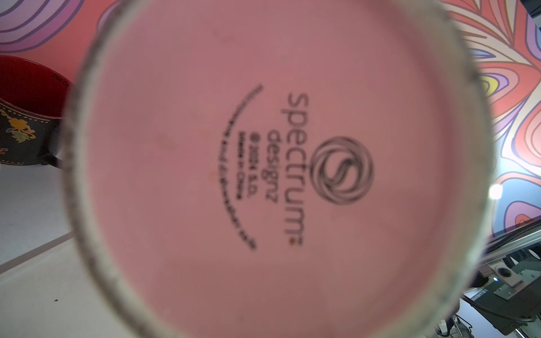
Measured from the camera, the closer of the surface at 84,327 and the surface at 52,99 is the surface at 84,327.
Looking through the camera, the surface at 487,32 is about 487 mm away.
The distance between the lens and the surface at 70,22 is 362 mm.
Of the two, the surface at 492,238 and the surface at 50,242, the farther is the surface at 492,238.
